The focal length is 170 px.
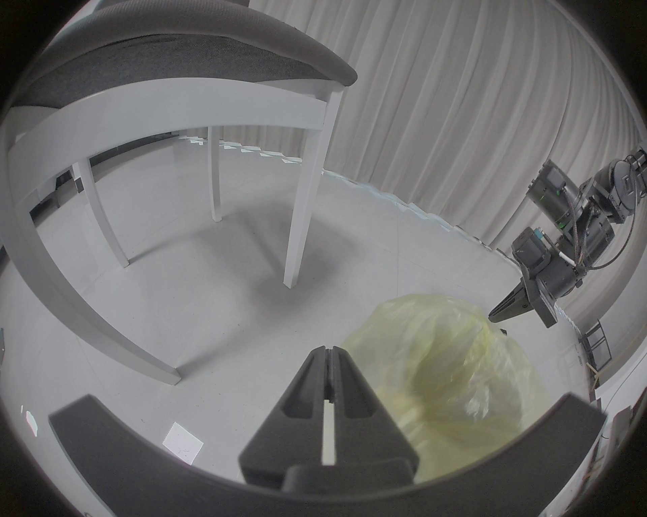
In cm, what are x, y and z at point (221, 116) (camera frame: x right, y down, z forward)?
(-8.1, -11.3, 9.9)

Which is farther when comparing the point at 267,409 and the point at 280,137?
the point at 280,137

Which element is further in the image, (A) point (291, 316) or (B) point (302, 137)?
(B) point (302, 137)

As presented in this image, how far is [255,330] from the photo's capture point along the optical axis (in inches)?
13.40

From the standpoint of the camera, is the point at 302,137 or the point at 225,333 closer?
the point at 225,333

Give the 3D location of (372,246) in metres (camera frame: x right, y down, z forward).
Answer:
(0.190, -0.056, 0.671)

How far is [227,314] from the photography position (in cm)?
34.6

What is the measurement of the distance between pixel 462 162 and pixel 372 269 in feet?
3.434

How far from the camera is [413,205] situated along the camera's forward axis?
3.778ft

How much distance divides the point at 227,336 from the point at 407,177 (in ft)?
4.195

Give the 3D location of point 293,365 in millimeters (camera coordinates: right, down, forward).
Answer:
(-61, 209, 312)

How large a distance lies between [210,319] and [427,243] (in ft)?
3.161

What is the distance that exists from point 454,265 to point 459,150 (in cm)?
75.5

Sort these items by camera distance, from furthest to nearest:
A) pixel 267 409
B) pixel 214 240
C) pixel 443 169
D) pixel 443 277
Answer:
pixel 443 169 → pixel 443 277 → pixel 214 240 → pixel 267 409

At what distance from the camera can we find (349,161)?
112.6cm

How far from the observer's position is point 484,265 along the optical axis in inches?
35.16

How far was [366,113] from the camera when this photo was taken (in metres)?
0.896

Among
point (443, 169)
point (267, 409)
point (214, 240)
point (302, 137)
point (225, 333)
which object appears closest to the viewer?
point (267, 409)

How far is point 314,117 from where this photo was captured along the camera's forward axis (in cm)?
17.9

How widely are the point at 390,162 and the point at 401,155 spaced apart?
0.086 m

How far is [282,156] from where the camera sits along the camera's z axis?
1.295 metres

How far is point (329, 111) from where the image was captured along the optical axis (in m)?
0.188

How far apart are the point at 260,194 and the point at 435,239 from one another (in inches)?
38.21
